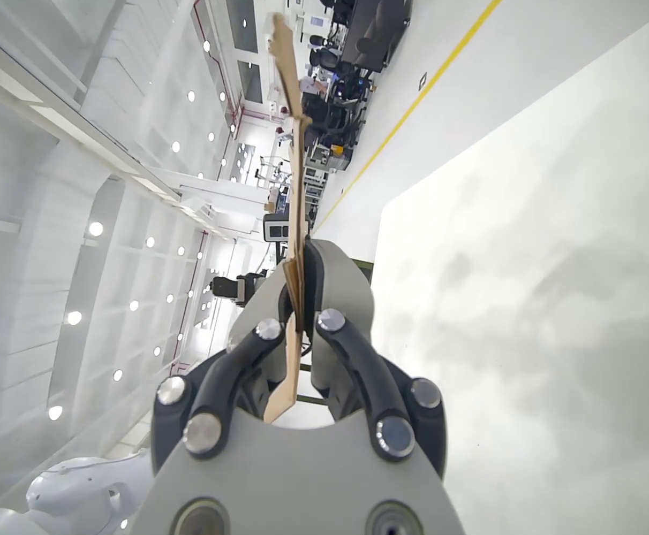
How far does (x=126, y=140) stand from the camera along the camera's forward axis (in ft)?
12.403

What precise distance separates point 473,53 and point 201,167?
6.551 m

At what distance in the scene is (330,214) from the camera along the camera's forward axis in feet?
13.987

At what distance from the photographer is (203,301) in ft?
23.168

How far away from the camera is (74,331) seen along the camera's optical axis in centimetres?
388.0

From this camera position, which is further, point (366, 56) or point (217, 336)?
point (217, 336)

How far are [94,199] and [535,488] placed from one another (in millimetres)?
5749

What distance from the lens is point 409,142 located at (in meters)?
1.970

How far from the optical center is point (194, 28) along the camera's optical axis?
15.169ft

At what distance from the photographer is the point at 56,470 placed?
1.103ft

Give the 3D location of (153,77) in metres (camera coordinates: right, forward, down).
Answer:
(-3.005, 3.903, -3.334)

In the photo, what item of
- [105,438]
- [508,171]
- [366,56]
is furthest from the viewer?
[105,438]

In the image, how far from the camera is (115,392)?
15.787ft

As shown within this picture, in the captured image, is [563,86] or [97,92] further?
[97,92]

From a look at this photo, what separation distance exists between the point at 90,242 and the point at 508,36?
586.9cm

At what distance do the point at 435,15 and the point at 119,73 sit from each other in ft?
14.304

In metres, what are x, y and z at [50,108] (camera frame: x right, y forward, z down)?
(-3.064, 2.298, -1.767)

